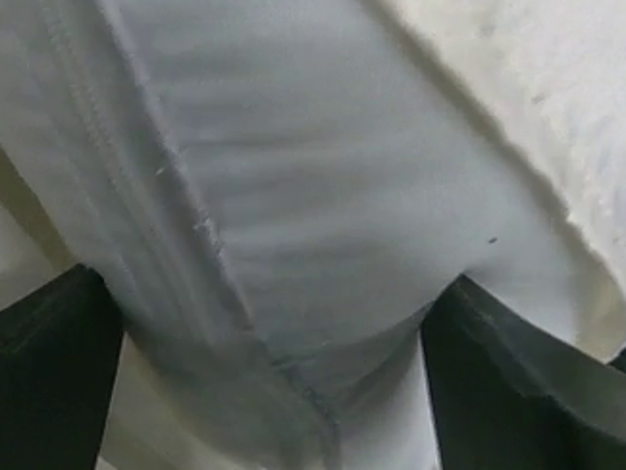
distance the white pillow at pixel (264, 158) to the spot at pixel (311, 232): 15 millimeters
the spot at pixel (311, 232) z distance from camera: 118 millimeters
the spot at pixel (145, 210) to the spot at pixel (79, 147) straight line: 13 millimeters
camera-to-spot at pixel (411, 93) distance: 118 millimeters
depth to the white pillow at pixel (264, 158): 110 millimeters
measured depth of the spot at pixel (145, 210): 111 millimeters
